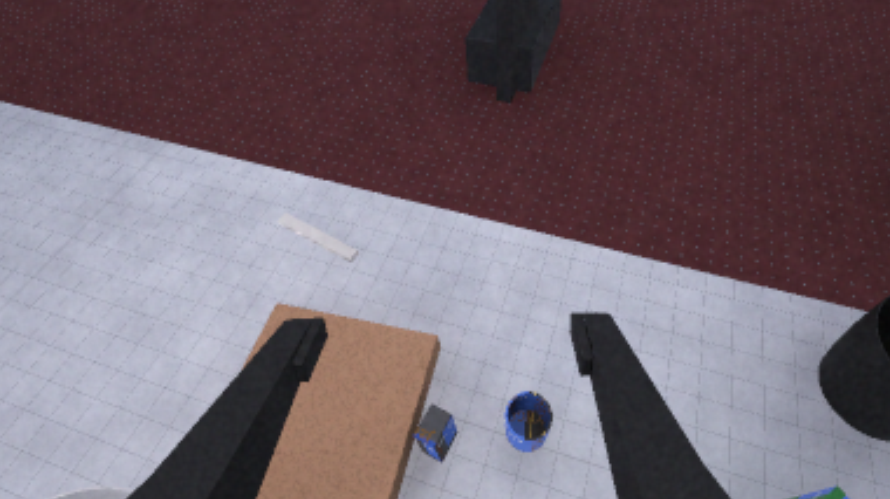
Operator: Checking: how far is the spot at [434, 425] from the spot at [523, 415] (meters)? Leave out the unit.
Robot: 0.084
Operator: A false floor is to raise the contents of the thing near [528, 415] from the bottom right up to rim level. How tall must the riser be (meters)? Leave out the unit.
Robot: 0.039
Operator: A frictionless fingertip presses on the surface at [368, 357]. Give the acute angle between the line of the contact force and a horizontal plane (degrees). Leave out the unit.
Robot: 90
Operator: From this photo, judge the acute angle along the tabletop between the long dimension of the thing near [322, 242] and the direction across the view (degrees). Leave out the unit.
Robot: 33
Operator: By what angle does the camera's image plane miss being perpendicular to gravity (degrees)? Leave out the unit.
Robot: 34
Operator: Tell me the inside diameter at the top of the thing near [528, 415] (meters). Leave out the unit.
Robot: 0.030
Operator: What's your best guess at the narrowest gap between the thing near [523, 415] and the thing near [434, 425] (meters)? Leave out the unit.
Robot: 0.037
